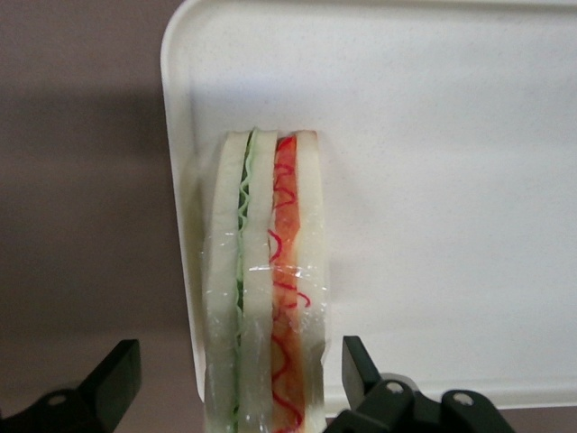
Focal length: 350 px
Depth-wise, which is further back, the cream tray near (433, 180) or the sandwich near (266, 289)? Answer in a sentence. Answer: The cream tray is the more distant one.
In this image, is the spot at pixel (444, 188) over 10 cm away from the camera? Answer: Yep
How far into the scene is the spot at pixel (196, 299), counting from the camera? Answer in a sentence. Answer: It's about 22.1 cm away.
